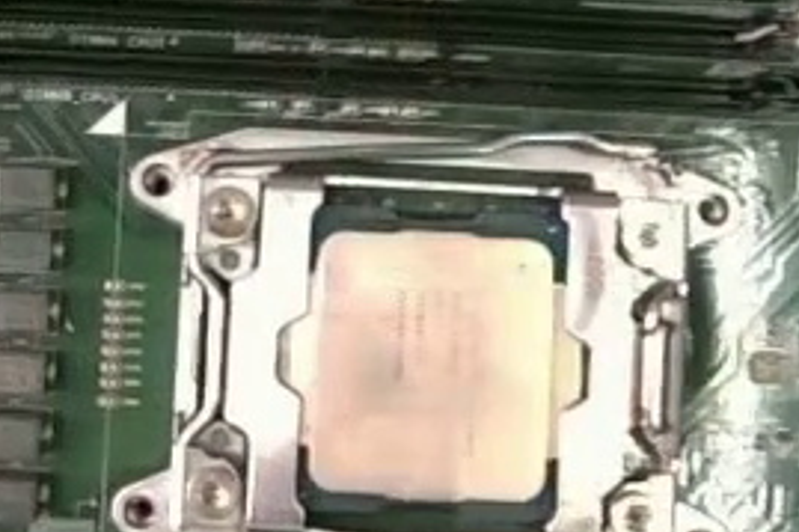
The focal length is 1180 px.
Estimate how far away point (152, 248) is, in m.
0.200
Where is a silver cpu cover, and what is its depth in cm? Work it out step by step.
Position in the image: (245, 378)
Opposite edges: (179, 347), (680, 375)
Size in pixels = sqrt((680 - 179)^2 + (375 - 347)^2) = 502 px
Actual size: about 8.2 cm
Depth = focal length * actual size / size in pixels = 1180 * 8.2 / 502 = 19.3 cm
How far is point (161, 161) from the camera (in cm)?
19.9
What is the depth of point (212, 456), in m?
0.194
